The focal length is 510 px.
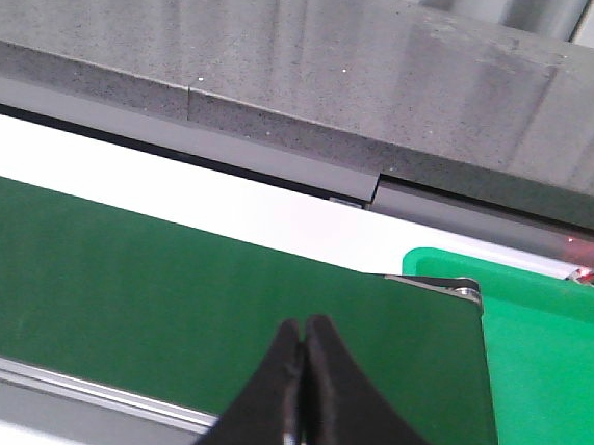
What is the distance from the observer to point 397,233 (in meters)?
0.572

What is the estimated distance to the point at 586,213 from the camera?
538 millimetres

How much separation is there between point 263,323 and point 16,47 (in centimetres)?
41.8

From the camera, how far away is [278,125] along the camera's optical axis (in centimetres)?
54.4

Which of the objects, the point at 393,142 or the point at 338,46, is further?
the point at 338,46

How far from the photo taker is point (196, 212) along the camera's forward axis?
53.2 cm

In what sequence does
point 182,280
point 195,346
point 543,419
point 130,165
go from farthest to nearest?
point 130,165, point 543,419, point 182,280, point 195,346

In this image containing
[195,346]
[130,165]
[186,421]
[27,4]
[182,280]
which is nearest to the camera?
[186,421]

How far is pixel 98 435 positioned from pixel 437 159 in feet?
1.297

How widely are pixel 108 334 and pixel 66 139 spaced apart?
1.133 feet

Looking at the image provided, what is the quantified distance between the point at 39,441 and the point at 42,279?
0.102 m

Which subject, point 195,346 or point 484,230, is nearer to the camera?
point 195,346

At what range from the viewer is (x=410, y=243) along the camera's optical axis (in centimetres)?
56.3

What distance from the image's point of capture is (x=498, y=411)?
40.8 cm

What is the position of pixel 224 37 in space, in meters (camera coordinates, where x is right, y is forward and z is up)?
(-0.094, 0.667, 0.240)

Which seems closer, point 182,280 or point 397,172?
point 182,280

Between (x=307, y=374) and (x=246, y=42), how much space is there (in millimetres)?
646

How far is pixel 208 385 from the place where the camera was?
30.4 centimetres

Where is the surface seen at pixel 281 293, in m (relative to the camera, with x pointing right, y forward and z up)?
(-0.011, 0.370, -0.051)

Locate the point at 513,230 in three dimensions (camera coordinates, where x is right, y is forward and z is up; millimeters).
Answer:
(246, 583, -9)

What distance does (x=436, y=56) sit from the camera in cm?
77.9

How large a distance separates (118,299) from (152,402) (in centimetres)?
7.8

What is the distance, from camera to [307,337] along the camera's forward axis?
10.0cm
